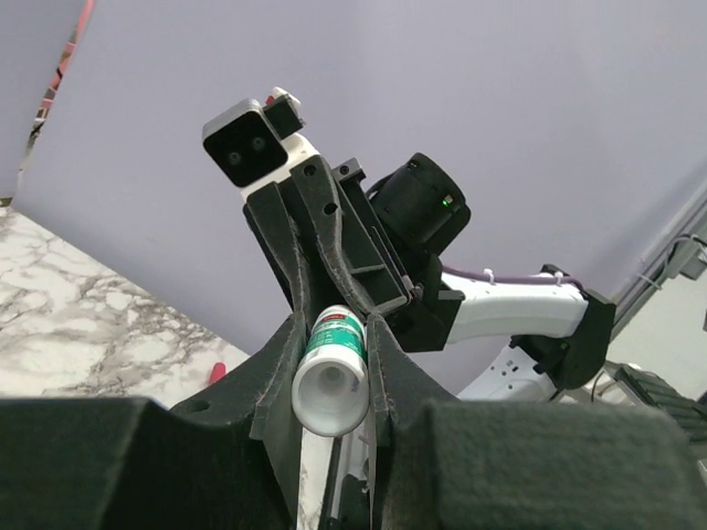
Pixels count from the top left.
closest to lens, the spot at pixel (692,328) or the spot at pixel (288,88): The spot at pixel (288,88).
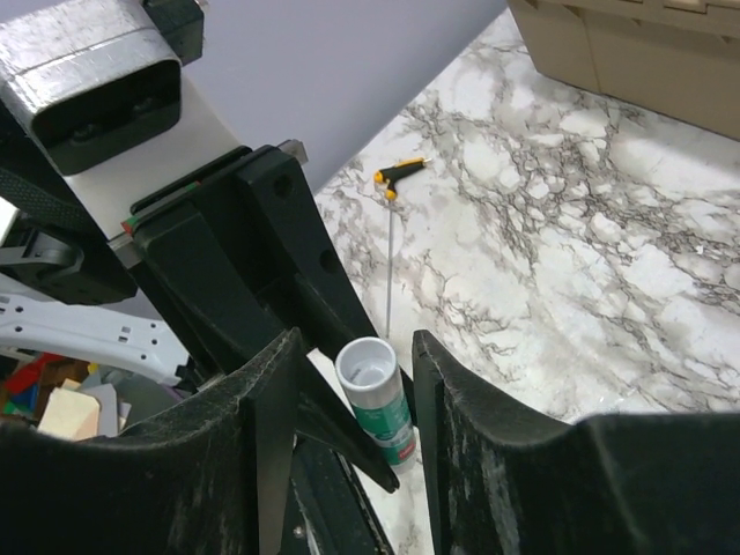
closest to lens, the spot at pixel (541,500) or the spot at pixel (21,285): The spot at pixel (541,500).
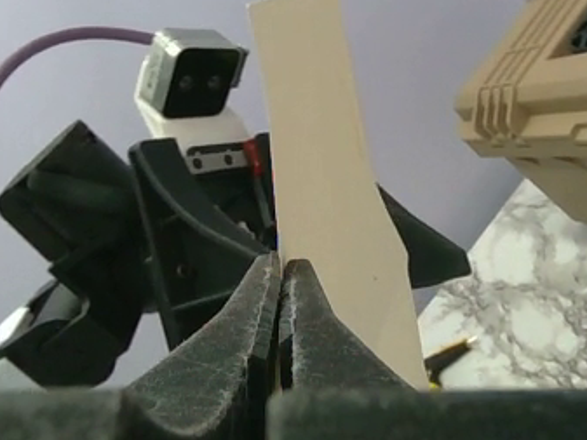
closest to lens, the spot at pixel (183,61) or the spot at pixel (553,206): The spot at pixel (183,61).
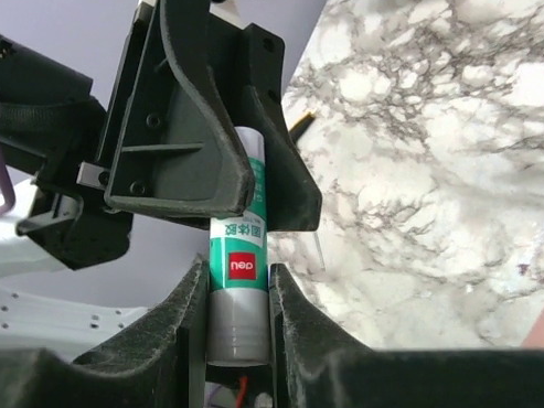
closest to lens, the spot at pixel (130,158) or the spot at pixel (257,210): The spot at pixel (257,210).
